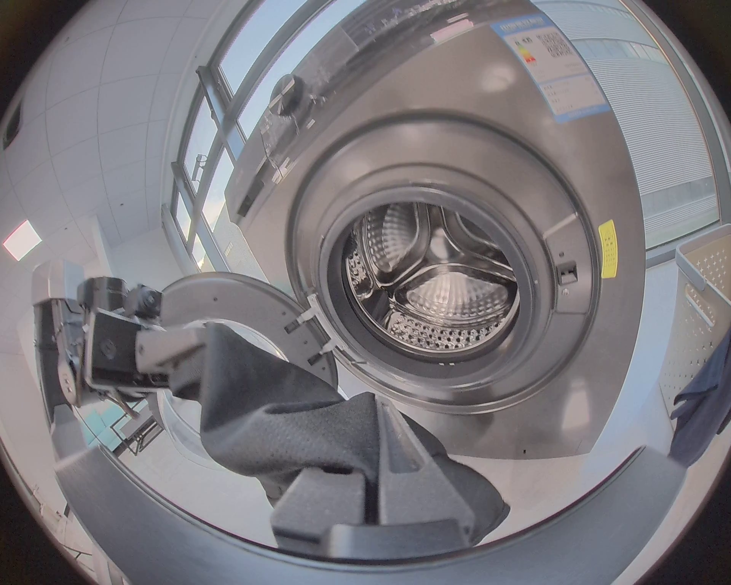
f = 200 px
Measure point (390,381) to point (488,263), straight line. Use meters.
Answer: 0.366 meters.
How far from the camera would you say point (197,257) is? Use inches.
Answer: 109.1 inches.
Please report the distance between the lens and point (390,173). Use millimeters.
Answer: 198 millimeters.
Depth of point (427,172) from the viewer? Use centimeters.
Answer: 18.0 centimeters.
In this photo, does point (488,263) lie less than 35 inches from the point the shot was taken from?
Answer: Yes.
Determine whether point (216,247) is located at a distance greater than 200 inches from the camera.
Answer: No.
